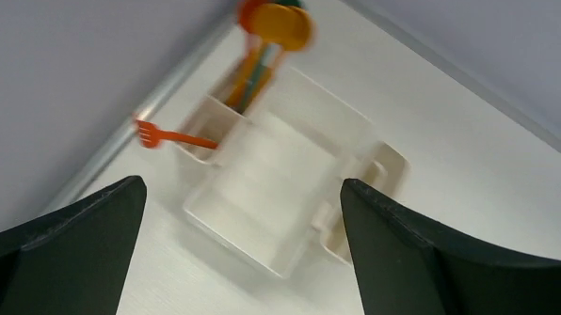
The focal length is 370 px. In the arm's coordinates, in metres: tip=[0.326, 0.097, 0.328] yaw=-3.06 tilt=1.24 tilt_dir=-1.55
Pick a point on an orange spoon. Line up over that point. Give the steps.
Orange spoon: at (152, 136)
Going straight down, the gripper lands at: (204, 245)
Error right in the picture ≈ -0.053 m
Error up in the picture ≈ 0.067 m
Picture right, in the arm's axes = (cos(yaw), sin(yaw)) = (cos(-3.06), sin(-3.06)) = (-0.997, -0.082)
Picture up, in the arm's axes = (-sin(yaw), cos(yaw)) = (0.082, -0.997)
Move = error right · picture right + error up · picture up = -0.053 · (-0.997, -0.082) + 0.067 · (0.082, -0.997) = (0.058, -0.062) m
Goal = tip + move = (0.326, 0.097) + (0.058, -0.062) = (0.384, 0.035) m
Distance to move = √(0.058² + (-0.062)²) = 0.085 m
Lined up already (within 0.02 m)? 0.085 ≥ 0.02, so no
